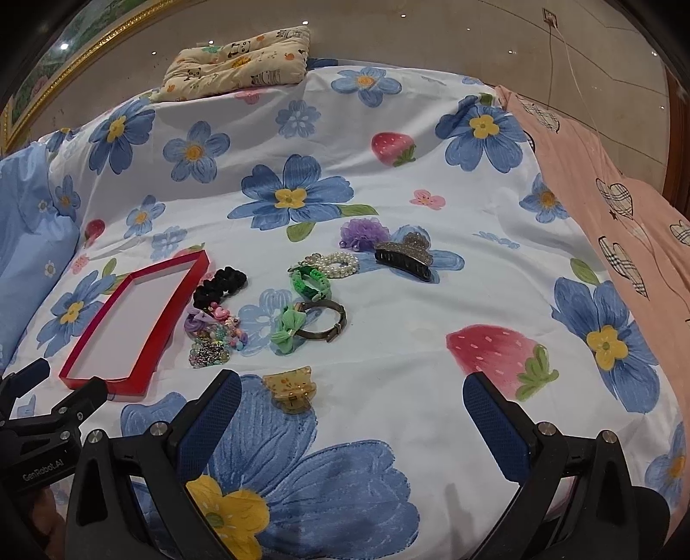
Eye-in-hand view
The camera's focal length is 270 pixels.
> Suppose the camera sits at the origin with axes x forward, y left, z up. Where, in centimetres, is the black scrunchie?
(34.9, 17.6, 2.1)
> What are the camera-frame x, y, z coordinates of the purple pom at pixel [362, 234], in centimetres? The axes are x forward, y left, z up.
(40.4, -1.9, 9.5)
